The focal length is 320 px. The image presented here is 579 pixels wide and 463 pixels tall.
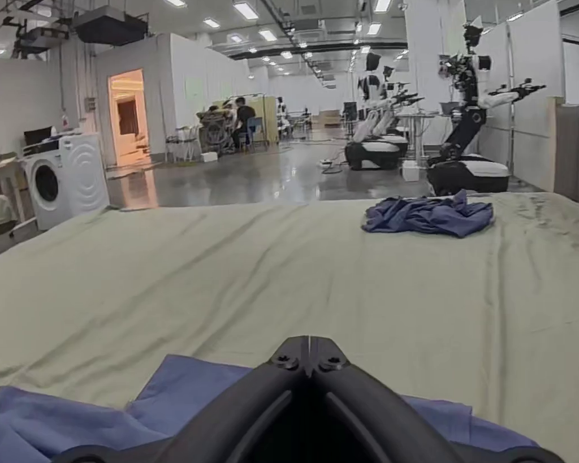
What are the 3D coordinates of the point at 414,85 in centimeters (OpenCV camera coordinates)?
(243.7, -285.2, 556.7)

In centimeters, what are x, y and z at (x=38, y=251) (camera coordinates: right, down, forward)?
(-79.8, 7.7, 82.6)

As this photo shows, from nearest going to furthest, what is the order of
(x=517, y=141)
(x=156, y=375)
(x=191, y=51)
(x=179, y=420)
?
1. (x=179, y=420)
2. (x=156, y=375)
3. (x=517, y=141)
4. (x=191, y=51)

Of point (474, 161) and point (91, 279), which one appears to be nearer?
point (91, 279)

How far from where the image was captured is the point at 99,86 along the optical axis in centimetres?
680.9

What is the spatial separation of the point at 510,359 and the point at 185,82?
325.18 inches

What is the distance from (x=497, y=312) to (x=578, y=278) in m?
0.228

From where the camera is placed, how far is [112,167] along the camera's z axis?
706.3cm

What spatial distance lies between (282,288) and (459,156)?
2519 mm

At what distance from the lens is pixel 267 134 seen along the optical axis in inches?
299.50

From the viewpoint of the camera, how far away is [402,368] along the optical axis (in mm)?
353

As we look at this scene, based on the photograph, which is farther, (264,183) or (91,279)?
(264,183)

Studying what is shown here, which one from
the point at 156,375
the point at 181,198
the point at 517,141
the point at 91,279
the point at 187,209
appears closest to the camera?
the point at 156,375

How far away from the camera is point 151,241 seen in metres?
0.848

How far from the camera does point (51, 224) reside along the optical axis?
254.2 centimetres

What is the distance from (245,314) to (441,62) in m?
6.340

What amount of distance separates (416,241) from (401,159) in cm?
382.3

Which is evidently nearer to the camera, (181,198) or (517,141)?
(517,141)

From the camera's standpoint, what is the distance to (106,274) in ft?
2.159

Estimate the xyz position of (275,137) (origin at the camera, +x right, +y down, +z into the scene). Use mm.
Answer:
(-352, -2294, 7613)

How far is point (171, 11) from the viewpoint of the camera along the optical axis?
6701 millimetres

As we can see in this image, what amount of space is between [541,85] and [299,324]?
3.128 meters

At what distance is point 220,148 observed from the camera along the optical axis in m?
6.896
